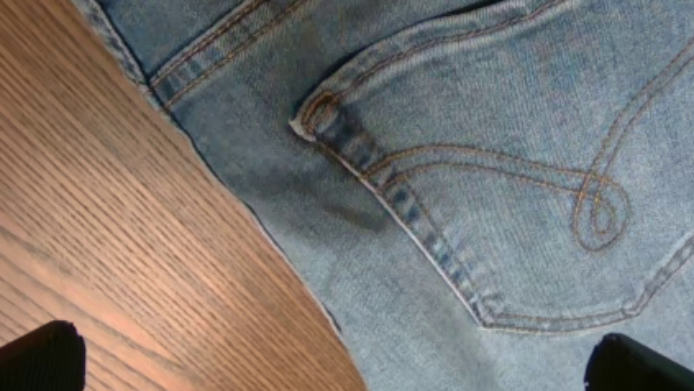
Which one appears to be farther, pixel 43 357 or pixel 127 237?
pixel 127 237

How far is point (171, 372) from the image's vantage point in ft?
0.771

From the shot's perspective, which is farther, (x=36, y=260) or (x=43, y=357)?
(x=36, y=260)

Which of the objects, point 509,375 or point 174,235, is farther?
point 509,375

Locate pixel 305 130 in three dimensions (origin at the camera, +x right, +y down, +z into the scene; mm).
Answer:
(-15, -24, 193)

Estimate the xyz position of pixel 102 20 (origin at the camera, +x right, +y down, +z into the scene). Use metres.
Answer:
(-0.083, -0.059, 0.176)

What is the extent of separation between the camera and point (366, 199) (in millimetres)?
204

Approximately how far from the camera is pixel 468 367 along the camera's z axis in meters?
0.237

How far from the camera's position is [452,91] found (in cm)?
19.0

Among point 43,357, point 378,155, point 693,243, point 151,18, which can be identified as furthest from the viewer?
point 693,243

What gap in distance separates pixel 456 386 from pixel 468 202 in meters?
0.089

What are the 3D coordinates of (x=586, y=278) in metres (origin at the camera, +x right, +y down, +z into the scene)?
(0.099, 0.034, 0.225)

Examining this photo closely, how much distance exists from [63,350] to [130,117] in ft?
0.387

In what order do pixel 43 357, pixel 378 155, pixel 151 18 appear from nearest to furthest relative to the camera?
1. pixel 43 357
2. pixel 151 18
3. pixel 378 155

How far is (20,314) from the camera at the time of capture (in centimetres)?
22.1

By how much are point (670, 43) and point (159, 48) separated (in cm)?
18.2

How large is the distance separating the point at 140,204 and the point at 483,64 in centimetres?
13.8

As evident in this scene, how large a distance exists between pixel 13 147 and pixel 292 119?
104 millimetres

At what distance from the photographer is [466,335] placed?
0.230 metres

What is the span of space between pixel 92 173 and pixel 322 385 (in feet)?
0.433

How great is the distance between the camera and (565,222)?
0.215 meters

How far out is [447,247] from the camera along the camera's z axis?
0.213m

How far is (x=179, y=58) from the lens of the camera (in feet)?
0.598
